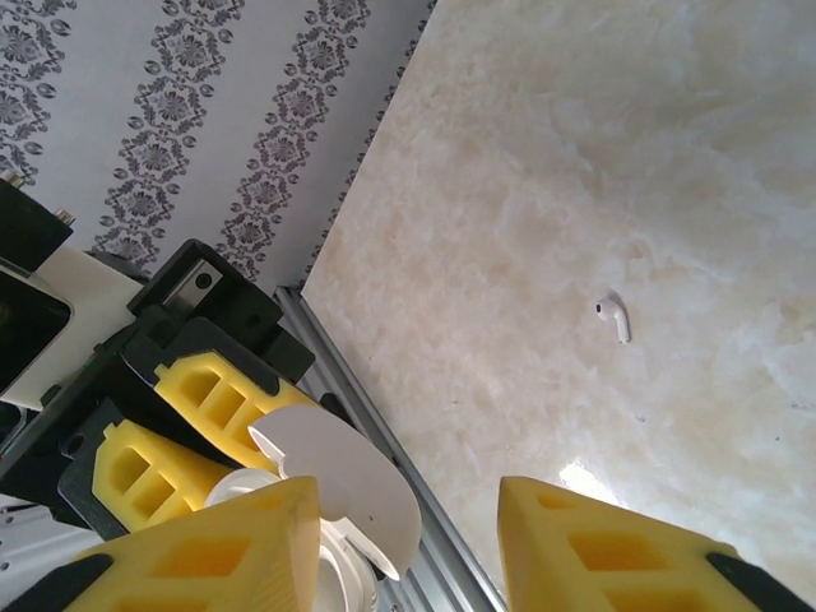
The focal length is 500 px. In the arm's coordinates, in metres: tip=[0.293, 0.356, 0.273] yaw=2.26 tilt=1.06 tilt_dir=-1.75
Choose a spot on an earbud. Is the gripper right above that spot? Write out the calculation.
Earbud: at (607, 309)
Spot straight below the gripper: (783, 467)
Error right in the image ≈ -0.081 m
Error up in the image ≈ 0.103 m
Image right, in the arm's axes = (cos(yaw), sin(yaw)) = (cos(2.26), sin(2.26)) = (-0.636, 0.772)
Image up, in the arm's axes = (-sin(yaw), cos(yaw)) = (-0.772, -0.636)
Move = error right * image right + error up * image up = -0.081 * (-0.636, 0.772) + 0.103 * (-0.772, -0.636) = (-0.028, -0.128) m
Target = tip + move = (0.293, 0.356) + (-0.028, -0.128) = (0.265, 0.228) m
Distance to move = sqrt((-0.028)^2 + (-0.128)^2) = 0.131 m
Lined up (within 0.02 m)? 0.131 >= 0.02, so no
